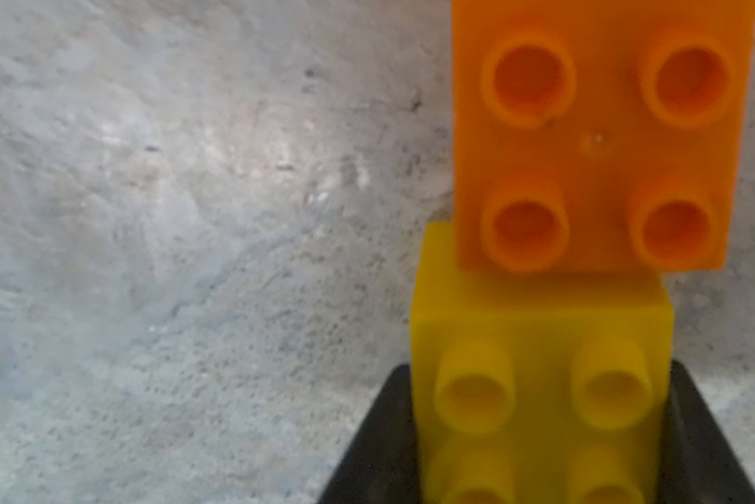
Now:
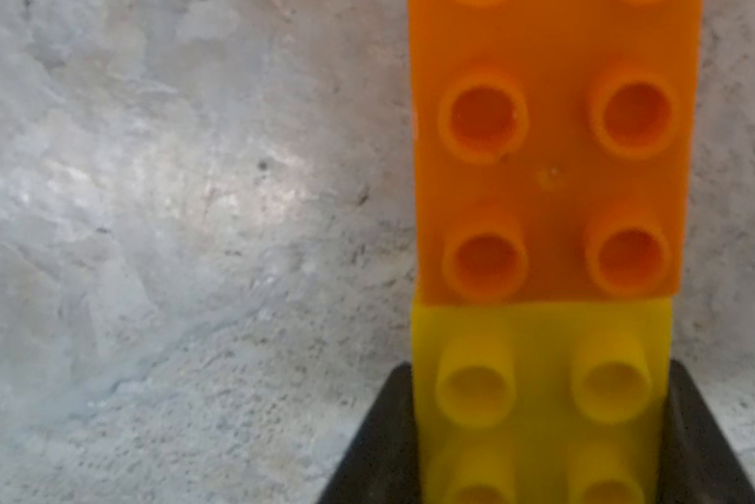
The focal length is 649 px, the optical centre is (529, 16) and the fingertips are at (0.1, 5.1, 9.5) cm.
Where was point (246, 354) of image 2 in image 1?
[304, 273]
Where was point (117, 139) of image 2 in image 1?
[160, 51]
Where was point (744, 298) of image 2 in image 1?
out of view
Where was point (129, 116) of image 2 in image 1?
[170, 25]
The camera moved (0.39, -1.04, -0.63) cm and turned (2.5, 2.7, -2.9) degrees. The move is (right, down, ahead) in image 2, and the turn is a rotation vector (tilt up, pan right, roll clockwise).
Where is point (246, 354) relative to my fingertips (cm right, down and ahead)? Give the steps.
In image 1: (304, 273)
Lens distortion: small, but non-square pixels can throw off triangulation
Depth by eye ≈ 9.9 cm
Right of the camera ≈ -4.3 cm
Down from the camera ≈ 4.8 cm
Offset = (right, down, depth) - fingertips = (-4.3, 4.8, 9.9) - (0.1, 5.1, 9.5) = (-4.4, -0.3, 0.4) cm
Would closing now pinch that exact spot? maybe
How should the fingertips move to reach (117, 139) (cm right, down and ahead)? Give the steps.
In image 1: (160, 51)
Lens distortion: small, but non-square pixels can throw off triangulation
Depth by eye ≈ 8.9 cm
Right of the camera = (x - centre x) · depth / focal length = (117 - 529) · 8.9 / 649 = -5.6 cm
Down from the camera = (y - centre y) · depth / focal length = (139 - 16) · 8.9 / 649 = 1.7 cm
Offset = (right, down, depth) - fingertips = (-5.6, 1.7, 8.9) - (0.1, 5.1, 9.5) = (-5.7, -3.4, -0.6) cm
Would closing now pinch that exact spot? no
